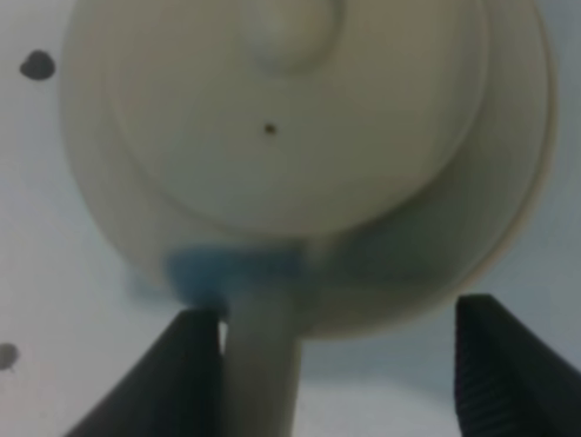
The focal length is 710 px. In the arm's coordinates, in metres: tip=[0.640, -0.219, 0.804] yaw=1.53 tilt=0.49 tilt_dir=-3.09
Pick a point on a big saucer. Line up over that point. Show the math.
Big saucer: at (539, 144)
Going straight down, the gripper lands at: (316, 298)
Error right in the image ≈ 0.053 m
Error up in the image ≈ 0.038 m
Image right, in the arm's axes = (cos(yaw), sin(yaw)) = (cos(1.53), sin(1.53)) = (0.041, 0.999)
Image up, in the arm's axes = (-sin(yaw), cos(yaw)) = (-0.999, 0.041)
Move = error right × image right + error up × image up = 0.053 × (0.041, 0.999) + 0.038 × (-0.999, 0.041) = (-0.036, 0.055) m
Target = tip + move = (0.640, -0.219) + (-0.036, 0.055) = (0.604, -0.164) m
Length of the move = √((-0.036)² + 0.055²) = 0.066 m
Lined up to begin with (within 0.02 m)? 0.066 ≥ 0.02, so no
